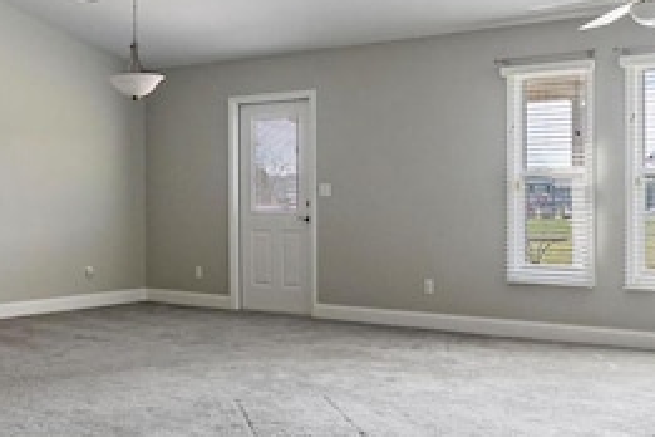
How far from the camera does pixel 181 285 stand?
972cm

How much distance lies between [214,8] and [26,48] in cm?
204

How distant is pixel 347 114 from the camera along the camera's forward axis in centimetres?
852

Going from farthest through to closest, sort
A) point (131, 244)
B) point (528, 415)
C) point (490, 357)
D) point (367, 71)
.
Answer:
point (131, 244) → point (367, 71) → point (490, 357) → point (528, 415)

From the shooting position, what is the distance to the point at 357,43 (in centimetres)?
841

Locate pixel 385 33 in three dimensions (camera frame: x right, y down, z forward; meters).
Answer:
(0.49, -1.58, 8.06)

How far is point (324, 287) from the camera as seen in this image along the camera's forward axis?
8.74 meters

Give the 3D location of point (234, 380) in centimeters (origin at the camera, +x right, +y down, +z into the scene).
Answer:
(-57, 99, 574)

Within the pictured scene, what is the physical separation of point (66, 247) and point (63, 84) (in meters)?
1.60

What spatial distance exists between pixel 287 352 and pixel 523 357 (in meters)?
1.66

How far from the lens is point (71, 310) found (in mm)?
9057

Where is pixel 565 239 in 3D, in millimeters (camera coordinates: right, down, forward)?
(1838, 165, 7352)

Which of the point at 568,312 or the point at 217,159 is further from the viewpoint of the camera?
the point at 217,159

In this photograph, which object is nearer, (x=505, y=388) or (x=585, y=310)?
(x=505, y=388)

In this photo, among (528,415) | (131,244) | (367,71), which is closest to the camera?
(528,415)

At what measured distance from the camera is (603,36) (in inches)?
281

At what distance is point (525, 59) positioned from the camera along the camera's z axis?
7458 millimetres

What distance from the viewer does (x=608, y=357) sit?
655 cm

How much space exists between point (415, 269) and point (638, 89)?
2.36 meters

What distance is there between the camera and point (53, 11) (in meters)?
8.55

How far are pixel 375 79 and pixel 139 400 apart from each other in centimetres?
415

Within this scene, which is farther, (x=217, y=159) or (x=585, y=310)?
(x=217, y=159)

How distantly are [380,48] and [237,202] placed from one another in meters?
2.16
